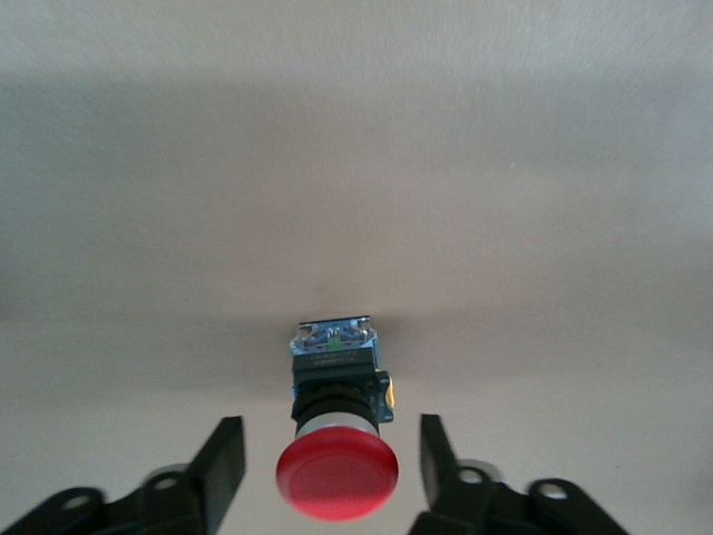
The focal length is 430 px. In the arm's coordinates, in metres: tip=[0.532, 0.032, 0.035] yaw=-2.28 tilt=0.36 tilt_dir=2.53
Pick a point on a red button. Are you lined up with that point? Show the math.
Red button: at (338, 473)
Where the gripper would land: (332, 435)
Offset right in the image ≈ 0.002 m
Offset up in the image ≈ 0.013 m (measured in the arm's xy plane; from this camera angle, the point appears below the landing spot)
Image right, in the arm's axes = (cos(yaw), sin(yaw)) = (cos(-2.28), sin(-2.28)) = (-0.651, -0.759)
Image up, in the arm's axes = (-sin(yaw), cos(yaw)) = (0.759, -0.651)
Move = offset right × image right + offset up × image up = 0.002 × (-0.651, -0.759) + 0.013 × (0.759, -0.651) = (0.009, -0.010) m
Target = tip + move = (0.532, 0.032) + (0.009, -0.010) = (0.541, 0.022) m
Length of the move = √(0.009² + (-0.010)²) = 0.013 m
Lined up (within 0.02 m)? 0.013 < 0.02, so yes
